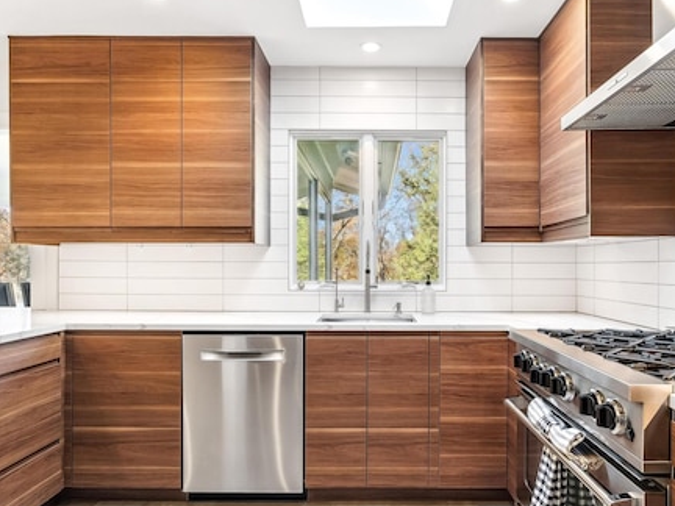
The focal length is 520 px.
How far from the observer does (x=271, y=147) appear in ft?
10.4

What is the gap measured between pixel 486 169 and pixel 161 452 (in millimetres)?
2129

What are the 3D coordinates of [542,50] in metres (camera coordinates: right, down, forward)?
(1.06, -1.04, 2.60)

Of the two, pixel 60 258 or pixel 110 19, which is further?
pixel 60 258

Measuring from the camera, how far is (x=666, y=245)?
215 centimetres

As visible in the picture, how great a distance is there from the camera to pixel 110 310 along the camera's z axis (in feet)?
10.5

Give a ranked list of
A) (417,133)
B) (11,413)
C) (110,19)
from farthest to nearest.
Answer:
(417,133)
(110,19)
(11,413)

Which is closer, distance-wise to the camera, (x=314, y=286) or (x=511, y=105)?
(x=511, y=105)

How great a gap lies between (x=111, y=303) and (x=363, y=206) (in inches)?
63.0

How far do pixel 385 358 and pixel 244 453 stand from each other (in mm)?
797

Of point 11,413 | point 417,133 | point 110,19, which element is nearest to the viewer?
point 11,413

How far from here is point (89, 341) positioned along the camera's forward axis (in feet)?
8.40

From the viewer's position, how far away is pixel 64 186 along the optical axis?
9.43 feet

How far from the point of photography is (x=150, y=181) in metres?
2.83

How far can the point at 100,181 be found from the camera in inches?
112

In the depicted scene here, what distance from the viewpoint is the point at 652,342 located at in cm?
173

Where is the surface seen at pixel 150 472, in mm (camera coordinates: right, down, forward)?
(-869, 1034, 2516)

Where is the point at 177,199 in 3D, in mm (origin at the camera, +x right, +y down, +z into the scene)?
(-827, -279, 2815)

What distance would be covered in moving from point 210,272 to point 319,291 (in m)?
0.65

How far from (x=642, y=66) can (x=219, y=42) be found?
82.7 inches

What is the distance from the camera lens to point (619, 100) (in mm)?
1683

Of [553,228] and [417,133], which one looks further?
[417,133]

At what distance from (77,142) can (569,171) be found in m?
2.47
